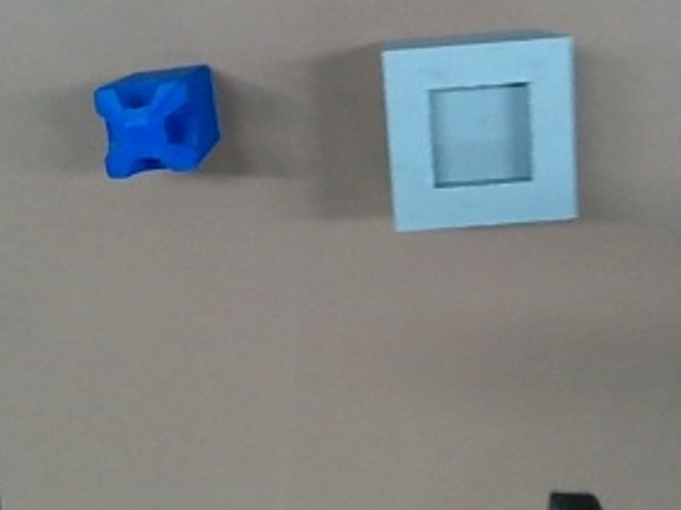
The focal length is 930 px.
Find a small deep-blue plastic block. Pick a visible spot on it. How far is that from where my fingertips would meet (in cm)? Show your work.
Where the fingertips would meet: pixel (290, 490), depth ≈ 15.5 cm
Small deep-blue plastic block: pixel (163, 122), depth ≈ 44.8 cm
Forward = object depth - fingertip depth = 44.8 - 15.5 = 29.3 cm
Right of the fingertips ≈ -8.0 cm
Down from the fingertips ≈ -7.7 cm
Distance = √(forward² + right² + down²) = √(29.3² + (-8.0)² + (-7.7)²) = 31.3 cm
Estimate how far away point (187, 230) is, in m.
0.540
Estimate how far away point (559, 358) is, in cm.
55.5
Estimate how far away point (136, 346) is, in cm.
55.3
